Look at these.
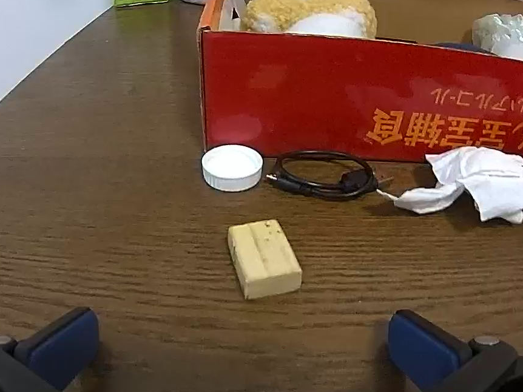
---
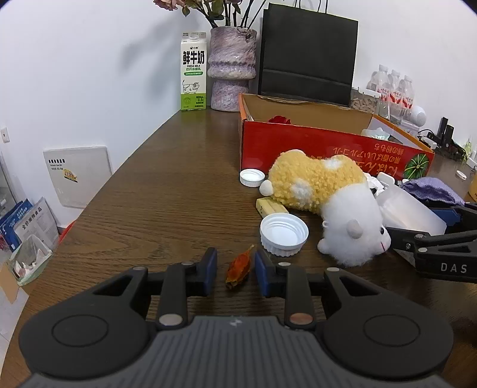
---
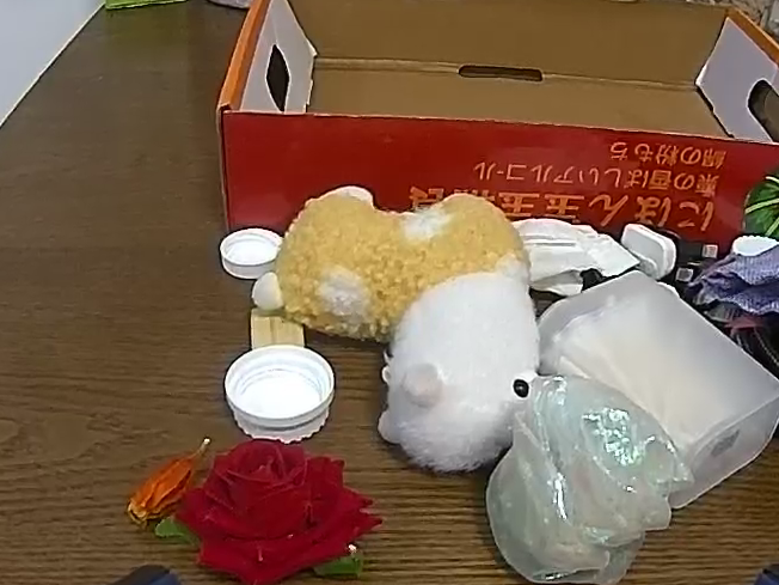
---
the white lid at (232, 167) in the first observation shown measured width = 1.2 inches
